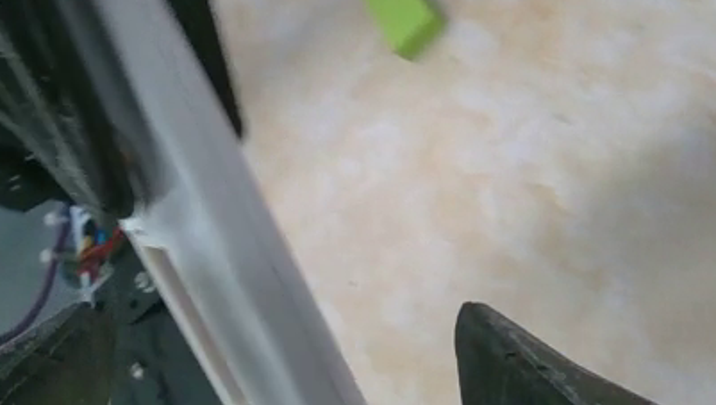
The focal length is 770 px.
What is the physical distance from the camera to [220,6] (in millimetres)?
501

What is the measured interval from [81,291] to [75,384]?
428 millimetres

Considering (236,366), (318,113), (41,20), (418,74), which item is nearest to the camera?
(41,20)

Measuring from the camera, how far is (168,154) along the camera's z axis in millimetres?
135

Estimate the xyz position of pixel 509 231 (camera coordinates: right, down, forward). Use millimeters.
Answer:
(62, 12, 323)

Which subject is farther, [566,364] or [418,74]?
[418,74]

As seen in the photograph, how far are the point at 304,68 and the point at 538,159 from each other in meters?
0.160

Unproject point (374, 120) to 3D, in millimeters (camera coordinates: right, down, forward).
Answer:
(7, -41, 388)

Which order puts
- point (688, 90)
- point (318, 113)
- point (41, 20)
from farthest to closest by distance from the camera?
point (318, 113) → point (688, 90) → point (41, 20)

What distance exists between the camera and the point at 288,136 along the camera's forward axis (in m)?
0.427

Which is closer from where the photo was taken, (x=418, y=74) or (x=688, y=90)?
(x=688, y=90)

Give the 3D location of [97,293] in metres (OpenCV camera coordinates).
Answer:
(-0.175, 0.061, 0.504)

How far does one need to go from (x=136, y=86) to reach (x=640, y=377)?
0.213 meters

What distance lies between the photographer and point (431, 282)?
1.123ft

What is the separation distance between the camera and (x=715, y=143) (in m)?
0.279

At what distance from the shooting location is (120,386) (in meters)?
0.459

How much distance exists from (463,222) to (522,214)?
0.028 m

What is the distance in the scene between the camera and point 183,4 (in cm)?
14.0

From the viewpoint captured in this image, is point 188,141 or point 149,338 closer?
point 188,141

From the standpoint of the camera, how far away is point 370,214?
374mm

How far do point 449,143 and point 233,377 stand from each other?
0.220m

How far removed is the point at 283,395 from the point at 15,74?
7.4 centimetres

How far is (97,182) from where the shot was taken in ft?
0.446
